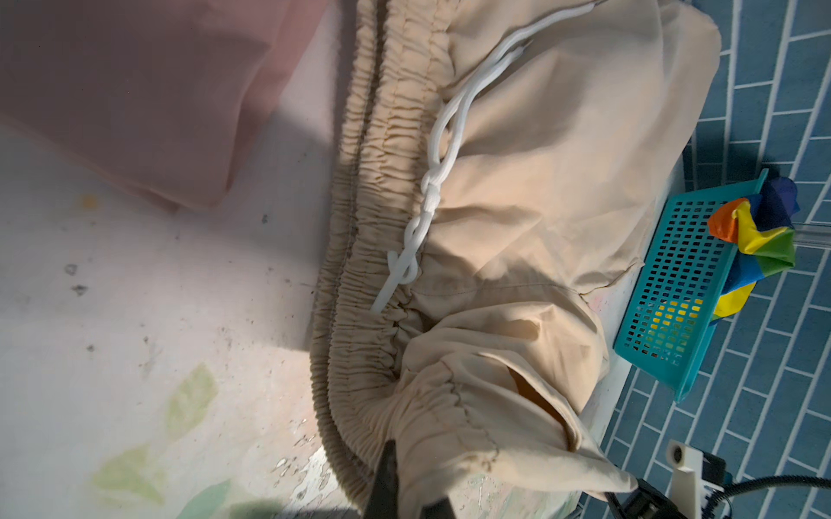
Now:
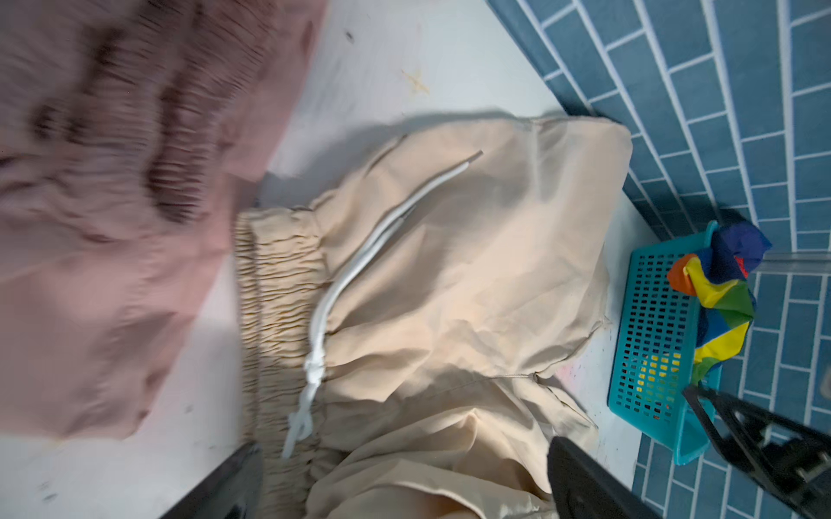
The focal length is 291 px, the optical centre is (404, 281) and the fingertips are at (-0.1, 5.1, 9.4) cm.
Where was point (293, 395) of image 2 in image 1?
[395, 227]
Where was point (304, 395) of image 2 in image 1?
[413, 228]
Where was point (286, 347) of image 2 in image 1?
[394, 162]
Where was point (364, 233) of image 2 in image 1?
[493, 39]
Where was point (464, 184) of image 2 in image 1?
[582, 28]
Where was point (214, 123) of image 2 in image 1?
out of view
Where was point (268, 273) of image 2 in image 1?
[399, 35]
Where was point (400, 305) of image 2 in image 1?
[528, 144]
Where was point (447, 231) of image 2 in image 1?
[587, 61]
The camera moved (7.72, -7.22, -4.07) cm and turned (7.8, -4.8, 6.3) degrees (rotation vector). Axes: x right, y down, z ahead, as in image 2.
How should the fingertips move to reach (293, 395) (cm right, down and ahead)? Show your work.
In image 1: (395, 227)
Lens distortion: small, but non-square pixels can throw off triangulation
Depth by eye ≈ 18.4 cm
Right of the camera ≈ -7.0 cm
Down from the camera ≈ 6.7 cm
From the fingertips = (right, down, depth) − fingertips = (-7.0, 6.7, 18.4) − (-0.1, 5.1, 9.4) = (-6.9, 1.6, 9.0) cm
If I closed now, would that point be between the fingertips? no
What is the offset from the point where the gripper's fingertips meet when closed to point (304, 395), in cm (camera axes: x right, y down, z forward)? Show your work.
In image 1: (413, 228)
Lens distortion: small
With the camera's turn undone = (413, 228) rotated by (-7.8, 4.8, -6.3) degrees = (434, 266)
Disparity in x = 434 − 304 = 130 px
Pixels from centre = 434 − 404 = 30 px
Depth = (focal length × move right − pixels from centre × move ahead) / disparity = (291 × 7.72 − 30 × (-4.07)) / 130 = (2246.52 − (-122.1)) / 130 = 2368.62 / 130 = 18.2 cm
Right of the camera ≈ -6.2 cm
Down from the camera ≈ 6.6 cm
From the fingertips = (right, down, depth) − fingertips = (-6.2, 6.6, 18.2) − (-0.1, 5.1, 9.4) = (-6.1, 1.5, 8.8) cm
If I closed now, would that point be between the fingertips? no
